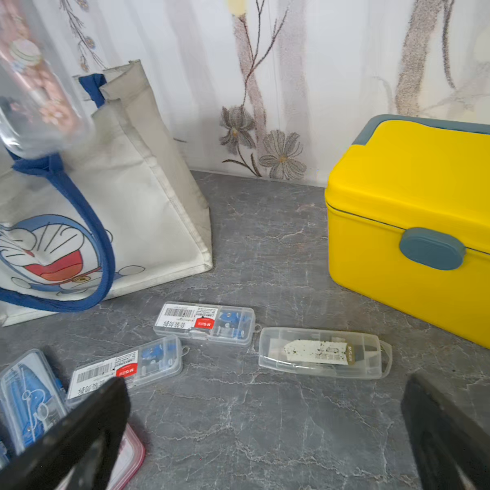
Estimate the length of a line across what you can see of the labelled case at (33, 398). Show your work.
Physical size ≈ 6.8 cm
Edges: (3, 408), (63, 389)
Apparent size = √((63 - 3)² + (408 - 389)²) = 63 px
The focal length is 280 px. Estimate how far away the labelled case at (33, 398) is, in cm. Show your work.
Distance from the camera = focal length · physical size / apparent size = 280 · 6.8 / 63 = 30.2 cm
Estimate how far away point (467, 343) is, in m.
0.291
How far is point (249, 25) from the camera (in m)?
0.426
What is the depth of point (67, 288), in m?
0.336
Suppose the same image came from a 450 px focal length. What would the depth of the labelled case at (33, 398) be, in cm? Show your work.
Distance from the camera = focal length · physical size / apparent size = 450 · 6.8 / 63 = 48.6 cm
